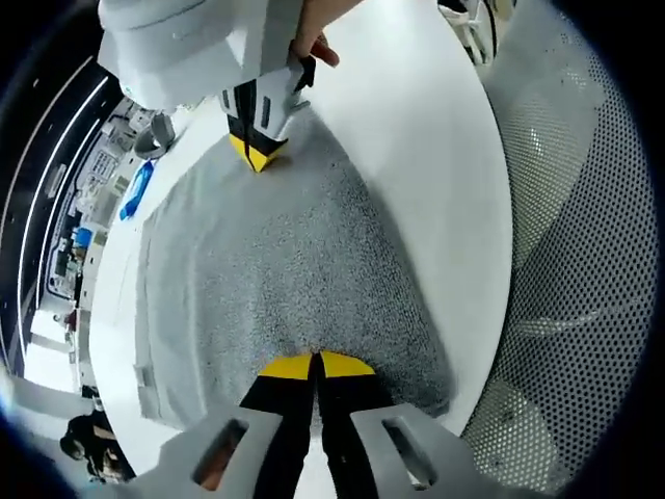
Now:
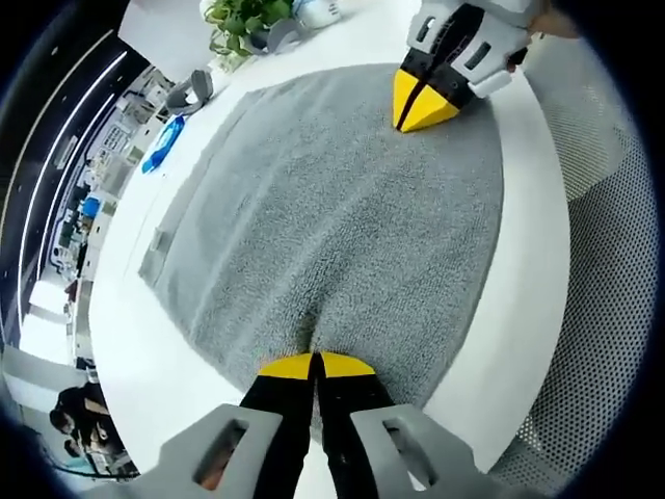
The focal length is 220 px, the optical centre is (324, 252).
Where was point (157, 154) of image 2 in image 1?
[130, 204]
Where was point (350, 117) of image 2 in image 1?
[259, 196]
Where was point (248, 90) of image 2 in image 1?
[198, 141]
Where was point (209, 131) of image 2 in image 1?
[166, 189]
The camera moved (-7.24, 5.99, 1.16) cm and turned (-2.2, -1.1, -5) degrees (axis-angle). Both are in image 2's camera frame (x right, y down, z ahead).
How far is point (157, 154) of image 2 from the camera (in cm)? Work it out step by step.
In image 1: (130, 204)
Lens distortion: too large to triangulate
Estimated depth ≈ 39.3 cm
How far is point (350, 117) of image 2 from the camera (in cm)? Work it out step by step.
In image 1: (259, 196)
Lens distortion: too large to triangulate
Estimated depth ≈ 17.0 cm
